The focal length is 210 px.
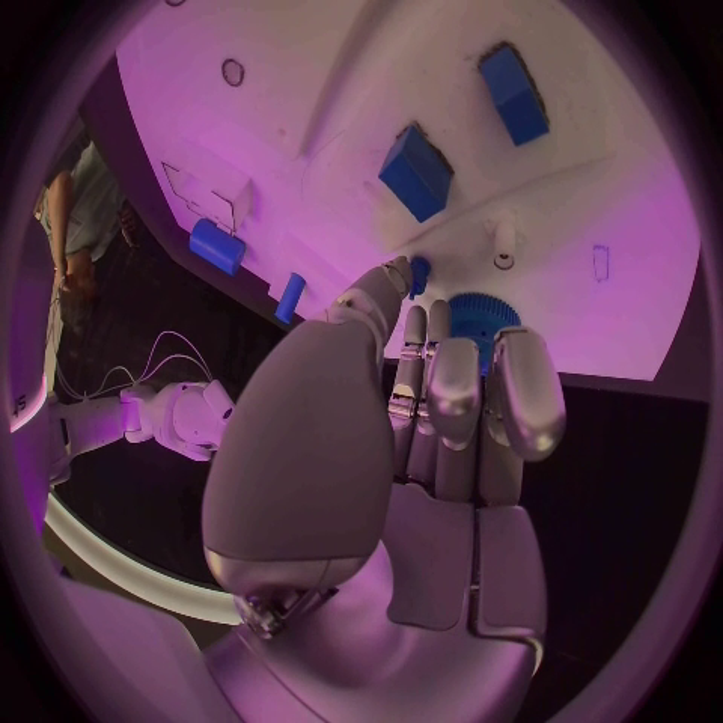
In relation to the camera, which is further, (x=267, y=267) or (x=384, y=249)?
(x=267, y=267)

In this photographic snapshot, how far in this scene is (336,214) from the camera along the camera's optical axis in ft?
0.363

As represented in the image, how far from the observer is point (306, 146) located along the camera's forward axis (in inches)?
2.94

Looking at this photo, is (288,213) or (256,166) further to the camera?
(288,213)

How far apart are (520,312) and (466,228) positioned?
0.065 metres

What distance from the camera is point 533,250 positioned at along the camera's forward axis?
0.232ft

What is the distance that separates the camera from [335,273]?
17.0 cm

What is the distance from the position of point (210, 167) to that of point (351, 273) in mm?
128

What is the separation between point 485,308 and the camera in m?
0.116

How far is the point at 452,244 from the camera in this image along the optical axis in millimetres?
97

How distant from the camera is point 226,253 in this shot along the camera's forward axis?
174 millimetres

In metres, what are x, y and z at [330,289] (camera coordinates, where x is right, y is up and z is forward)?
(-0.032, 0.055, 0.188)

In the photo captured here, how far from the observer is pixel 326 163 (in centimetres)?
8.1

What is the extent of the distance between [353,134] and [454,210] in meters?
0.048

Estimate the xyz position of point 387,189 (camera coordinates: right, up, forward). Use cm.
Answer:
(1.1, 6.2, 7.9)

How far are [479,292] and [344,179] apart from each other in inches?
3.88

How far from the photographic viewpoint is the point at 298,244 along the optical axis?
0.507 ft

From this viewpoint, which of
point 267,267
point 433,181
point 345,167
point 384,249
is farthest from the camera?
point 267,267

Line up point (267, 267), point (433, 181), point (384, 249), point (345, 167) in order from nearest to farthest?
1. point (433, 181)
2. point (345, 167)
3. point (384, 249)
4. point (267, 267)

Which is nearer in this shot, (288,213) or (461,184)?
(461,184)

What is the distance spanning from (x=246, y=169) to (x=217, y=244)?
0.101m

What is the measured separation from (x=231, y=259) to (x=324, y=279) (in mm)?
108

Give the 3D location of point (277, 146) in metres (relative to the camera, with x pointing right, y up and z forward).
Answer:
(-0.042, 0.084, 0.073)
